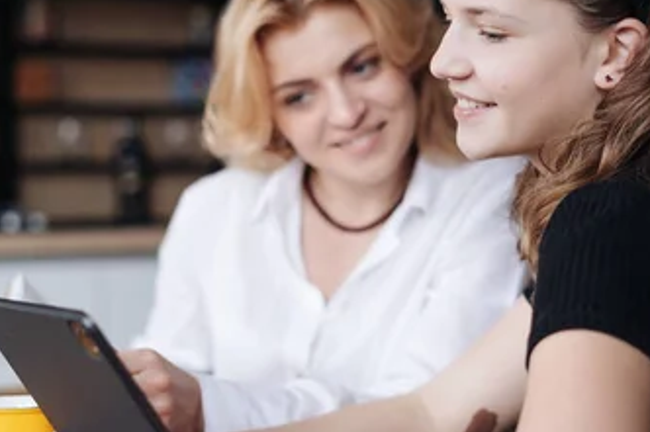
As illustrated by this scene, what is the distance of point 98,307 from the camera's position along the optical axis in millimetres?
3181

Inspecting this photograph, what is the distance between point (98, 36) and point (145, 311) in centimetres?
247

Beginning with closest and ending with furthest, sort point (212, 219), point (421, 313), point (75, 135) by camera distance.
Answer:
point (421, 313) < point (212, 219) < point (75, 135)

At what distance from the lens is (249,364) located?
78.1 inches

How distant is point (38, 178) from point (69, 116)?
0.27 metres

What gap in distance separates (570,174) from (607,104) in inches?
2.6

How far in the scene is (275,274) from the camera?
6.66 ft

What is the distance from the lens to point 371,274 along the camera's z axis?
194 centimetres

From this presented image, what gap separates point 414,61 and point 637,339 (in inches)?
41.4

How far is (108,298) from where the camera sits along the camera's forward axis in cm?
320

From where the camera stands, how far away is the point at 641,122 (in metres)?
1.14

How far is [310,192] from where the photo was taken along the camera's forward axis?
2.11 metres

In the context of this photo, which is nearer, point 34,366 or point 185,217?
point 34,366

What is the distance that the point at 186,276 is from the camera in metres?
2.11

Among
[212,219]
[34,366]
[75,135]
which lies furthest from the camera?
[75,135]

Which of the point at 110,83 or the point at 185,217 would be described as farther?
the point at 110,83

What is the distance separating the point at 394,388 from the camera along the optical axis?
1691 mm

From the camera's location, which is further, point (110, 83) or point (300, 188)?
point (110, 83)

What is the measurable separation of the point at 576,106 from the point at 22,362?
51cm

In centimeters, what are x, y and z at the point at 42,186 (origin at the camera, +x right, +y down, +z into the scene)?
(-108, -11, 536)

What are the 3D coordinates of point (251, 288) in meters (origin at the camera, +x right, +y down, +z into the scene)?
(-0.11, 0.10, 2.03)

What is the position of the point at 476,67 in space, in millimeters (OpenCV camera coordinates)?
(129, -126, 1202)

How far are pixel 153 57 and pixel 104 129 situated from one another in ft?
1.13
